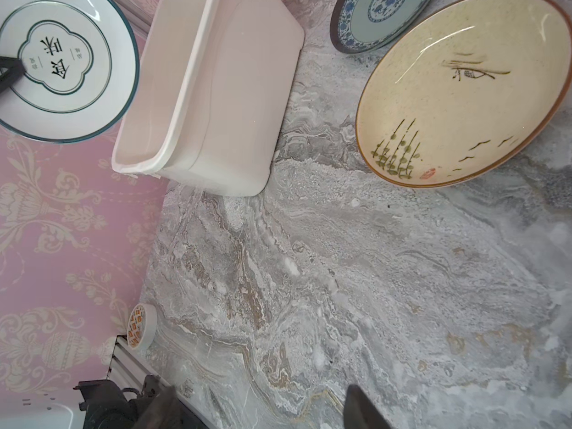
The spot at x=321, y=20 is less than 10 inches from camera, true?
No
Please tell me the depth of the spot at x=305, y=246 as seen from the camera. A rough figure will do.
16 inches
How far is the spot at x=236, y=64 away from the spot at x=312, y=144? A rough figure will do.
6 inches
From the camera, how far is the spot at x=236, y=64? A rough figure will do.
17 inches
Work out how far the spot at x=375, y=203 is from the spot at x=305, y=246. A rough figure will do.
4 inches
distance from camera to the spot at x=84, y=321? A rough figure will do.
27 inches
